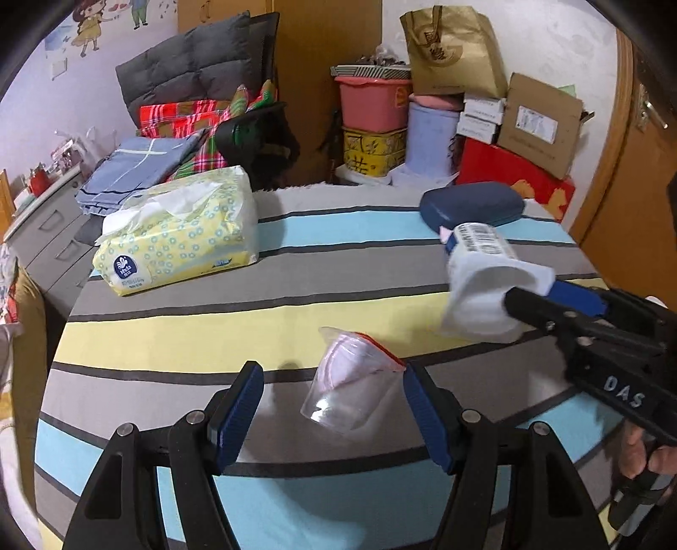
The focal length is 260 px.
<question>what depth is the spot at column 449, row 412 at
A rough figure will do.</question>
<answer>7 centimetres</answer>
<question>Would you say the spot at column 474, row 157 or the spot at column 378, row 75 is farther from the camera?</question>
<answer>the spot at column 474, row 157</answer>
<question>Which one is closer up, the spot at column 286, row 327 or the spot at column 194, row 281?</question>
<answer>the spot at column 286, row 327</answer>
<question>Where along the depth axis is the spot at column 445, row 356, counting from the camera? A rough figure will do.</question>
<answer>14 centimetres</answer>
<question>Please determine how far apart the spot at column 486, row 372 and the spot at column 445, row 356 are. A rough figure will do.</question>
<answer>3 centimetres</answer>
